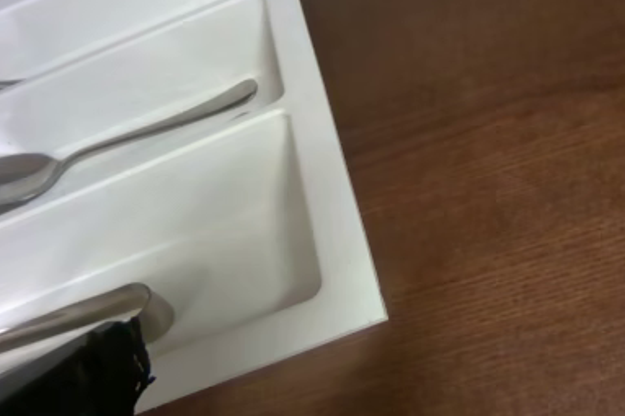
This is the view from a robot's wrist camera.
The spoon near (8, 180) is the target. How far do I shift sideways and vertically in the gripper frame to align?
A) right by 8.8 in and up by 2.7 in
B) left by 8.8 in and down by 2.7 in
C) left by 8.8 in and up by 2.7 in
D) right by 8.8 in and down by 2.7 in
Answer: B
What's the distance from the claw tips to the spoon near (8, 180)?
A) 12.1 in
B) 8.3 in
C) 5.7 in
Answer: A
